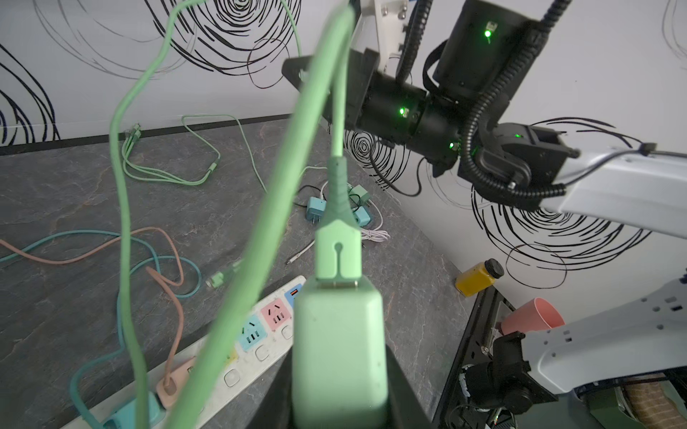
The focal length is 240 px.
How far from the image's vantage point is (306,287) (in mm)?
70

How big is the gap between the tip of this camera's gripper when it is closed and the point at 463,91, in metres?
0.222

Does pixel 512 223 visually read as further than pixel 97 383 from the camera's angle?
Yes

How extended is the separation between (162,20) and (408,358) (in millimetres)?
706

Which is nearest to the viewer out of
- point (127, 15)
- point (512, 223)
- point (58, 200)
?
point (58, 200)

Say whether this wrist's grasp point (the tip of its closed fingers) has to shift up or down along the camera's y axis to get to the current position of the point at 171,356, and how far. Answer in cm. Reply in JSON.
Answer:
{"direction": "down", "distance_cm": 9.6}

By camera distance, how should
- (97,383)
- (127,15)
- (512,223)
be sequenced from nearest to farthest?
(97,383), (127,15), (512,223)

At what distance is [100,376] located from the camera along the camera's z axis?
26.7 cm

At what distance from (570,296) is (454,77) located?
2.125 feet

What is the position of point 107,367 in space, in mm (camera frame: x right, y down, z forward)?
(-266, 159, 273)

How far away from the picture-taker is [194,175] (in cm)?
46.7

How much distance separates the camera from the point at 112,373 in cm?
27.2

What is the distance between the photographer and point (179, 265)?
356 mm

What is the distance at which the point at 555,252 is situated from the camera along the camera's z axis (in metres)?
0.559

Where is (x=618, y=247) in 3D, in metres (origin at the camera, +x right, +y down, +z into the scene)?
(0.569, 0.057, 0.491)

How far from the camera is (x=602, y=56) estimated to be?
16.47 inches

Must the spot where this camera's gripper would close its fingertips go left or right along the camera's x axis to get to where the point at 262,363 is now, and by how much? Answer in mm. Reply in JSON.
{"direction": "left", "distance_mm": 103}

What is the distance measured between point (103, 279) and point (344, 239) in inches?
15.91

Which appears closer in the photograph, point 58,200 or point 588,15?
point 58,200

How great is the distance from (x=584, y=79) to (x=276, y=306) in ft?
2.158

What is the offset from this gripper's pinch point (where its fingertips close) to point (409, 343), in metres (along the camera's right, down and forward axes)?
(0.132, 0.174, 0.366)

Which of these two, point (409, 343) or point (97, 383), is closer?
point (97, 383)

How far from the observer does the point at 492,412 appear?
1.416 feet

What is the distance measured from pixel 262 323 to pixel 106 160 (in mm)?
376

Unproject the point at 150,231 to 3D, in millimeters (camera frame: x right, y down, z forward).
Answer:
(-298, 20, 376)

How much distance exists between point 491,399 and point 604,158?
0.379 m

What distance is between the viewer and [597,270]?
1.720 feet
